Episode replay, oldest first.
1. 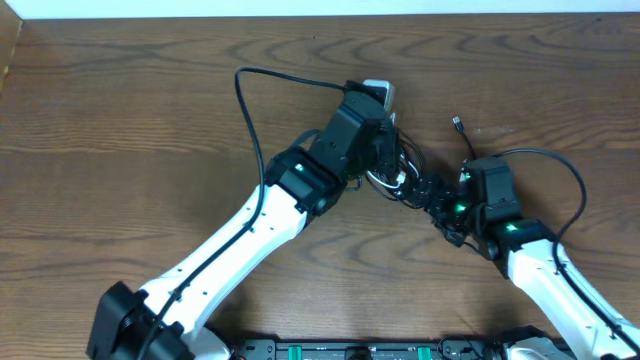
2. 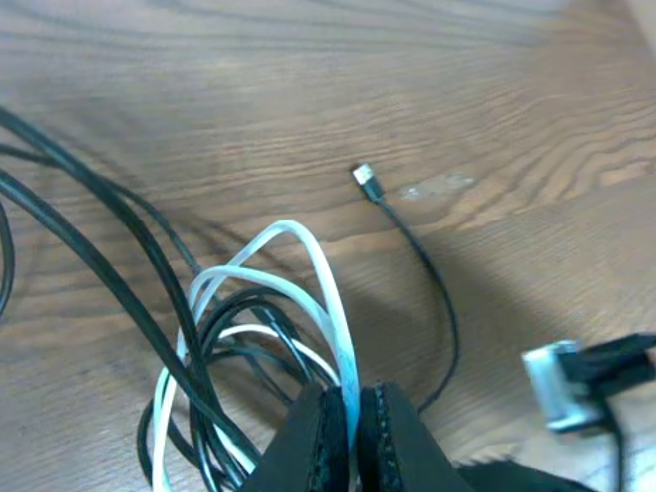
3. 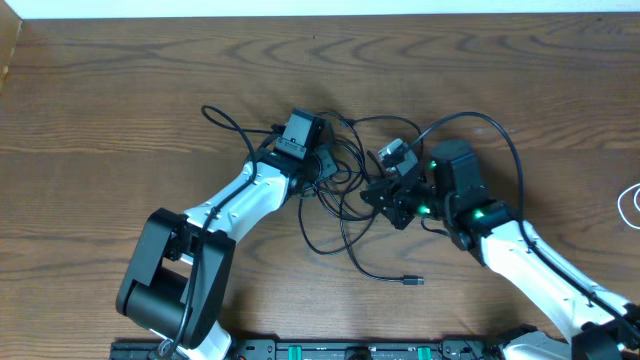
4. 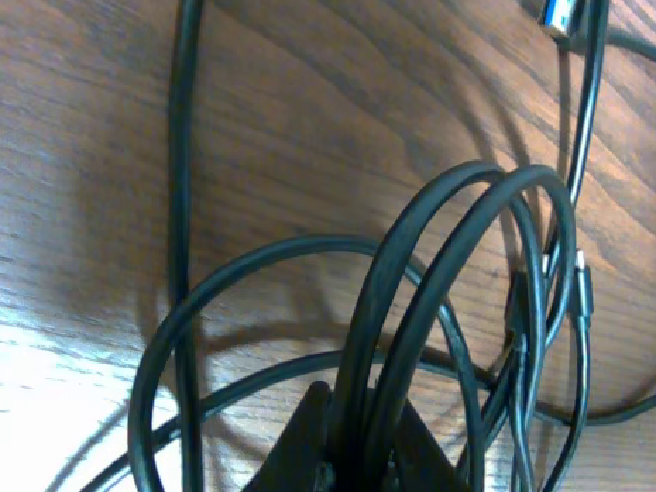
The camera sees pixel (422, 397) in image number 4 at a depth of 6 inches.
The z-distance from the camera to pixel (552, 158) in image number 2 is 19 inches.
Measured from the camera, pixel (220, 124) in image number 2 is 14 inches away.
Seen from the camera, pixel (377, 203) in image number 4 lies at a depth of 5 inches.
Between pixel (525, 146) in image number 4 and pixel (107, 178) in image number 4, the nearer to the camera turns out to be pixel (107, 178) in image number 4.
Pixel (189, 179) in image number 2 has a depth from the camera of 13 inches.
